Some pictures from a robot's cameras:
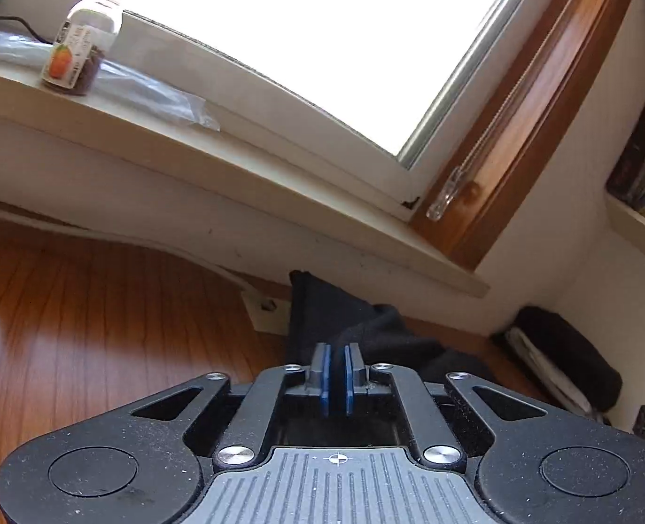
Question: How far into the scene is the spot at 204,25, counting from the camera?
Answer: Depth: 12.1 in.

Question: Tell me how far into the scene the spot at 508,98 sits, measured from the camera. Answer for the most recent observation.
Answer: The depth is 17.9 in.

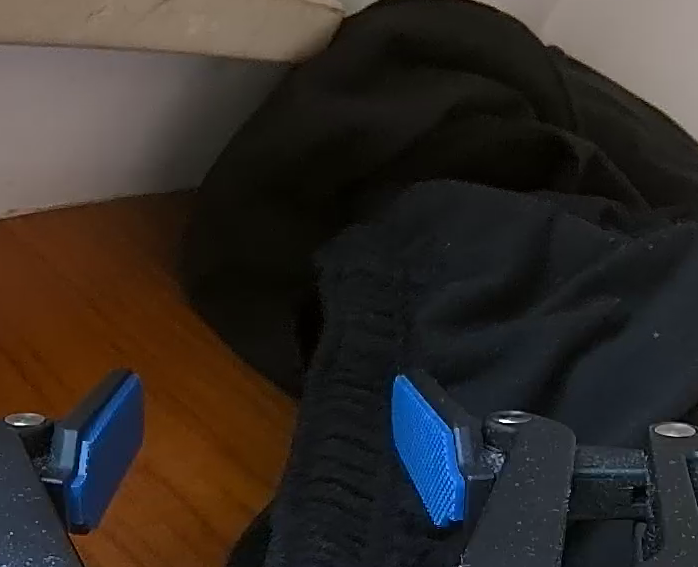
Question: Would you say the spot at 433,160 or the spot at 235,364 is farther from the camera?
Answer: Looks like the spot at 433,160.

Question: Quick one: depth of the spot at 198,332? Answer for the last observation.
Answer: Roughly 10.3 in.

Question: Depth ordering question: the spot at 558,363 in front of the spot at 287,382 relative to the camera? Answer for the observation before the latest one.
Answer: no

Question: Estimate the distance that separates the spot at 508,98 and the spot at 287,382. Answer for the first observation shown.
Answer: Just about 21.9 in.

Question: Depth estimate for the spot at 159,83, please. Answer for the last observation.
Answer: That's 11.1 in.

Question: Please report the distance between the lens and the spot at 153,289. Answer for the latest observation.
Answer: I'd estimate 10.6 in.

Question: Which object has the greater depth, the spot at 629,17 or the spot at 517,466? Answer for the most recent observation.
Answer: The spot at 629,17 is farther.

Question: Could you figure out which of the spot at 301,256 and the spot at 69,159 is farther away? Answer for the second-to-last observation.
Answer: The spot at 301,256 is the farther one.

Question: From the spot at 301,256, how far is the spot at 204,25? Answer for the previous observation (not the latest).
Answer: The distance is about 11.5 in.

